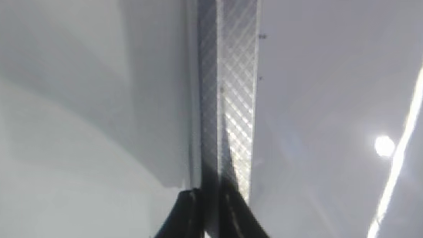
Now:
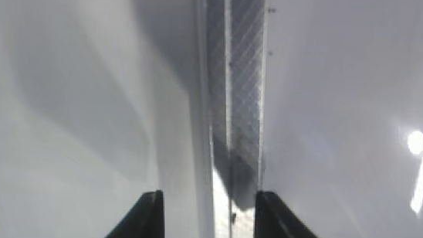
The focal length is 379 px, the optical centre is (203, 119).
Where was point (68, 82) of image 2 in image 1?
[17, 29]
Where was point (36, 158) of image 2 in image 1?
out of view
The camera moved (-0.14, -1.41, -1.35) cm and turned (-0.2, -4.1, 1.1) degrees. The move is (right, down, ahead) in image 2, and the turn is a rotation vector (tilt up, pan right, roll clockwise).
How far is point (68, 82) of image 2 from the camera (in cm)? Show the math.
Match in image 1: (17, 29)
Lens distortion: small
Corrected for the turn = (17, 29) rotated by (0.2, 4.1, -1.1) degrees = (48, 34)
Disparity in y = 34 − 82 = -48 px
Pixels from centre = 34 − 119 = -85 px
Depth = (focal length × move down − pixels from centre × move ahead) ÷ disparity = (379 × (-1.41) − (-85) × (-1.35)) ÷ (-48) = (-534.39 − 114.75) ÷ (-48) = -649.14 ÷ (-48) = 13.5 cm
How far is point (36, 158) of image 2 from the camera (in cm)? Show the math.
Match in image 1: out of view, so can't triangulate
Depth ≈ 15.0 cm
